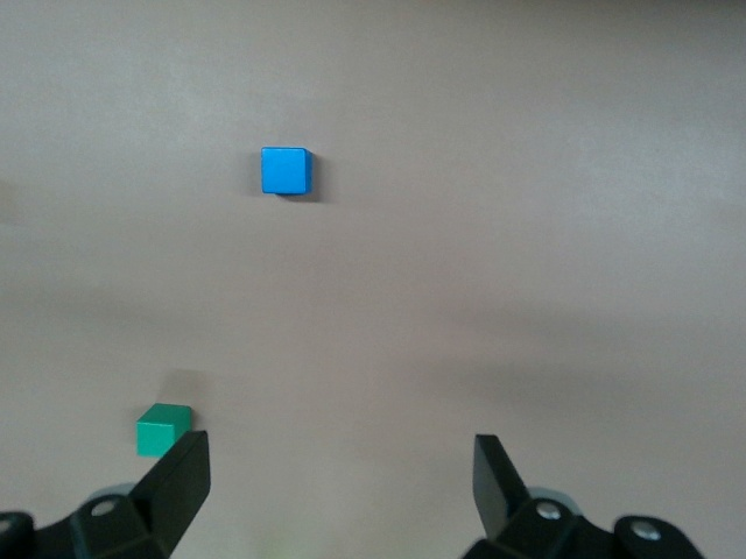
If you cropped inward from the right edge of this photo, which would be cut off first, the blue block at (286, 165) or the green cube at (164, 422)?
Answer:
The blue block
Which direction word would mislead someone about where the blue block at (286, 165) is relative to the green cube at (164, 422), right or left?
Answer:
Left
